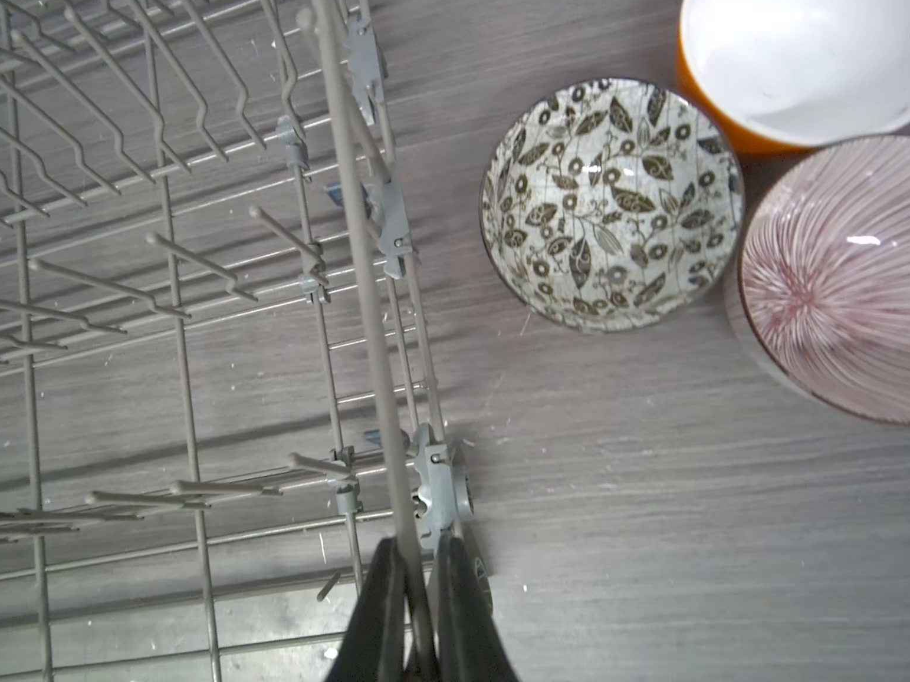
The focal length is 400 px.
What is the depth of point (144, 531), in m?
0.263
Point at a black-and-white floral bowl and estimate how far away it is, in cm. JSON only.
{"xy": [614, 204], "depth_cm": 22.6}
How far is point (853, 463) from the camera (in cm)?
20.5
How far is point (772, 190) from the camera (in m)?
0.173
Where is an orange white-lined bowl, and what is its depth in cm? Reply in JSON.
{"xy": [828, 53], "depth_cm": 20.9}
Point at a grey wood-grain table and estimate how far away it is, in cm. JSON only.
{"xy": [680, 526], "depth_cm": 21.5}
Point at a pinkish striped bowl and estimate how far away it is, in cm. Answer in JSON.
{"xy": [883, 281], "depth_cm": 19.5}
